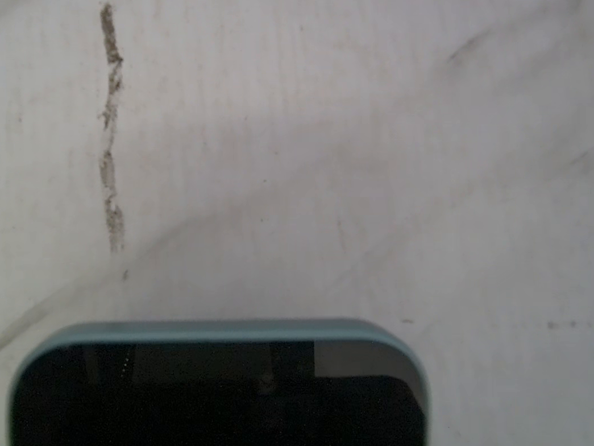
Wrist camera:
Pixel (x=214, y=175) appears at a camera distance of 4.2 inches.
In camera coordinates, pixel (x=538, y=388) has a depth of 4.6 inches.
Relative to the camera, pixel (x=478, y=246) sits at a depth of 4.7 inches.
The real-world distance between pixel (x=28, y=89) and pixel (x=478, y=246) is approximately 5.4 inches.
